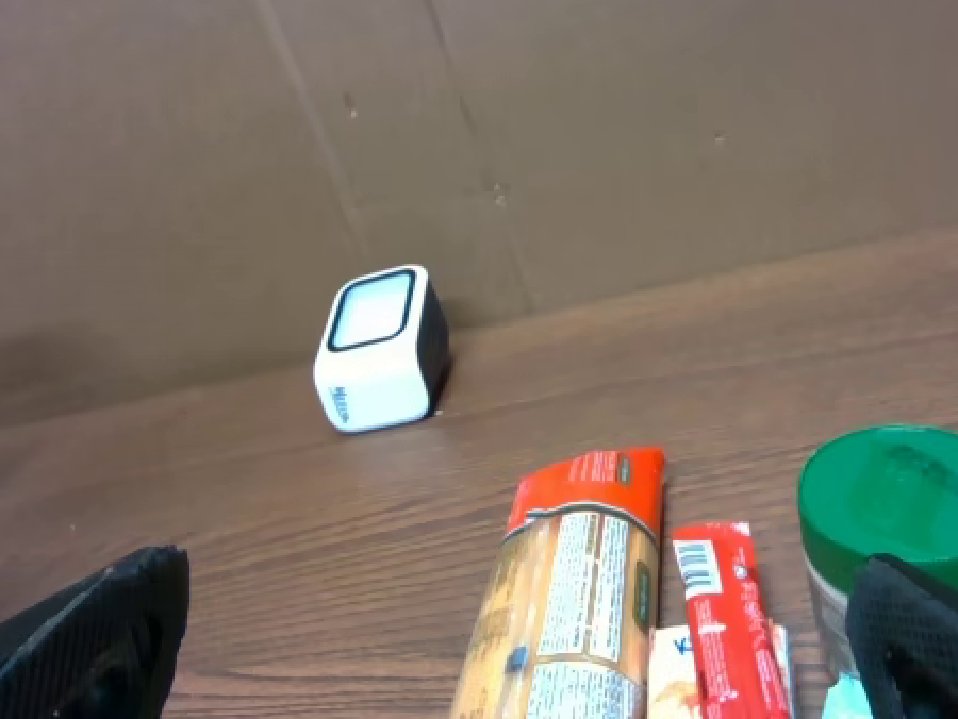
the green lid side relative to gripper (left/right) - Right
